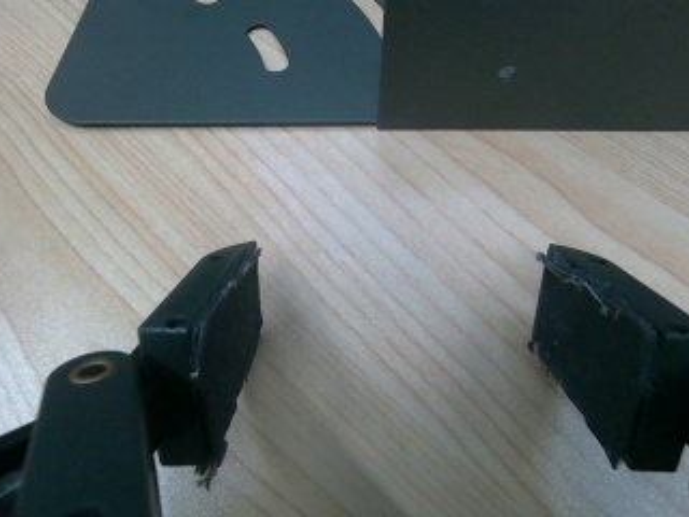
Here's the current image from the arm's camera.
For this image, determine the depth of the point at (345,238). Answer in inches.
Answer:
About 4.7 in from the camera.
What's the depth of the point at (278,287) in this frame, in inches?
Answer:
Depth: 4.4 in.
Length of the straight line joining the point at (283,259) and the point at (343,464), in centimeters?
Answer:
They're about 4.9 cm apart.
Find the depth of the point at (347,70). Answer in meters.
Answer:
The camera is 0.147 m from the point at (347,70).
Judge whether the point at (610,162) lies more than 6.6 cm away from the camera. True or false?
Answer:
True.
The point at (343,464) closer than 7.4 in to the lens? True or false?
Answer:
True.
